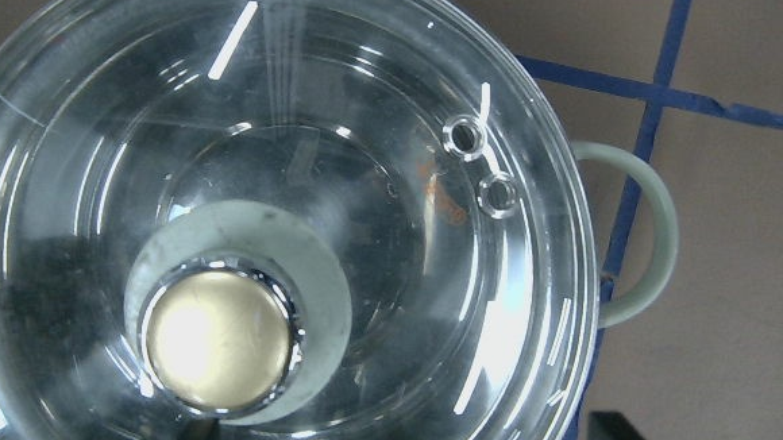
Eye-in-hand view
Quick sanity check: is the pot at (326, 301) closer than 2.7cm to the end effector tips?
no
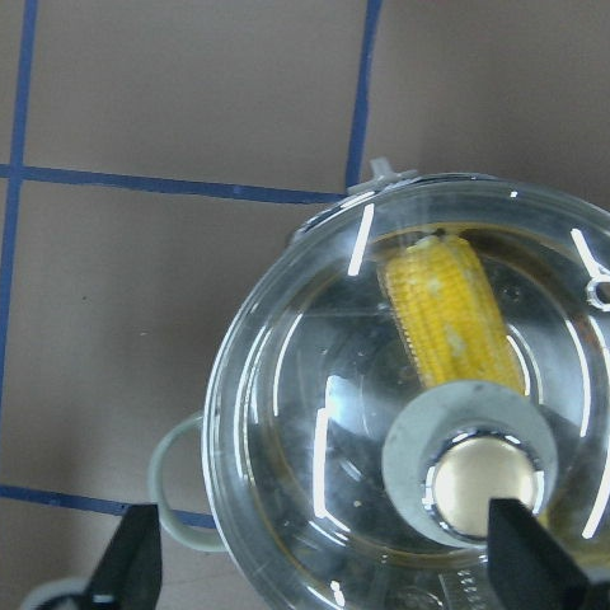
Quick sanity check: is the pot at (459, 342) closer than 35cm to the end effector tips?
yes
